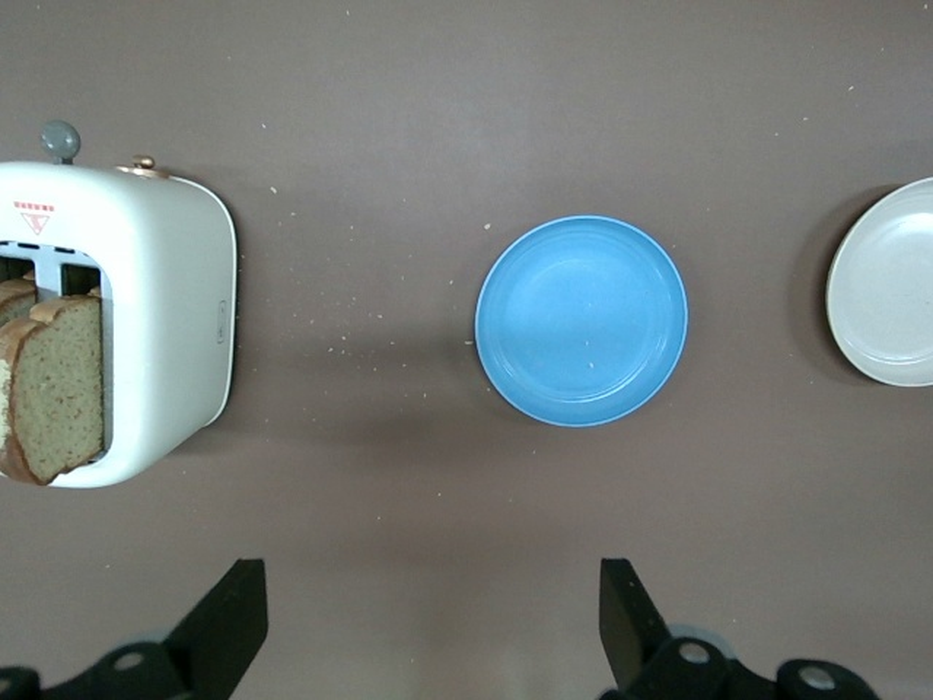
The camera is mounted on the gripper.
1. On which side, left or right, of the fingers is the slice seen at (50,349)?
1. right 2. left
2.
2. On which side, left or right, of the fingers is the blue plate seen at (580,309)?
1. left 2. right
2.
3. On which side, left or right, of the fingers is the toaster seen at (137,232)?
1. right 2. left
2.
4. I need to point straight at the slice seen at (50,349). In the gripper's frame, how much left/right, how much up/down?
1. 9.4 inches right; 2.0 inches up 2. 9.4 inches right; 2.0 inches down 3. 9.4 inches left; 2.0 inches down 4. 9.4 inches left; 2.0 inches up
4.
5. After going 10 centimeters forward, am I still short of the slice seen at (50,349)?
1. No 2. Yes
2.
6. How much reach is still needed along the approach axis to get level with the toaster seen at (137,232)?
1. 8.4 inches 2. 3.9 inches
1.
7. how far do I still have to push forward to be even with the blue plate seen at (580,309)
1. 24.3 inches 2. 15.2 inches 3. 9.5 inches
2.
